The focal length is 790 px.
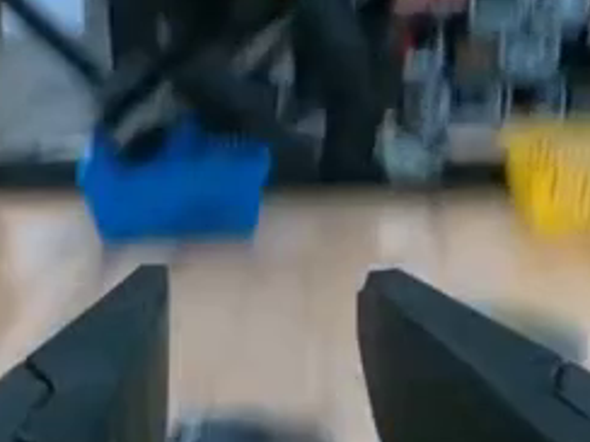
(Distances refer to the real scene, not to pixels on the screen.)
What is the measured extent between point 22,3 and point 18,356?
14.35 inches

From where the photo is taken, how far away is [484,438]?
7.6 cm

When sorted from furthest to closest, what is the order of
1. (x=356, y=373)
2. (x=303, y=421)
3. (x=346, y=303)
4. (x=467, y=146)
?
1. (x=467, y=146)
2. (x=346, y=303)
3. (x=356, y=373)
4. (x=303, y=421)

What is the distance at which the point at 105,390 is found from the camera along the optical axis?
0.069 meters

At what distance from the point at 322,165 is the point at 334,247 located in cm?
13.7

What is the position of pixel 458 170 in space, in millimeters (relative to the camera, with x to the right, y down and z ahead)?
(139, -45, 714)

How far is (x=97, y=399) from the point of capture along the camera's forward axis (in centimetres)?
6.7

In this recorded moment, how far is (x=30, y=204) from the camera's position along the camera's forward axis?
70.2 cm

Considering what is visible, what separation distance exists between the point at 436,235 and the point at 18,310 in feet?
1.040

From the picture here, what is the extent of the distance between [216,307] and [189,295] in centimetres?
2.5

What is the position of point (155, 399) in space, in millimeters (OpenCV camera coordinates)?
(-16, 20, 90)

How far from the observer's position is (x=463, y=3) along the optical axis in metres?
2.141

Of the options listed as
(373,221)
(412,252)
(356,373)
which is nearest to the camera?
(356,373)

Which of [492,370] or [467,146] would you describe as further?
[467,146]

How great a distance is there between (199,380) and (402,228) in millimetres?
258

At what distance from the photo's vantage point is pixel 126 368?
74 millimetres

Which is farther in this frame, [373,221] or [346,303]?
[373,221]

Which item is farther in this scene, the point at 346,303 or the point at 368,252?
the point at 368,252

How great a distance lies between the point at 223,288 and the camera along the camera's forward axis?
54.2 cm

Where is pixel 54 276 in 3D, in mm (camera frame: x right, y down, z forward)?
(-174, 40, 556)

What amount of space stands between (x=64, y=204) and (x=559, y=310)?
41.9 cm

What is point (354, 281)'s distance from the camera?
551mm

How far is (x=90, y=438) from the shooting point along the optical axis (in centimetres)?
6.1
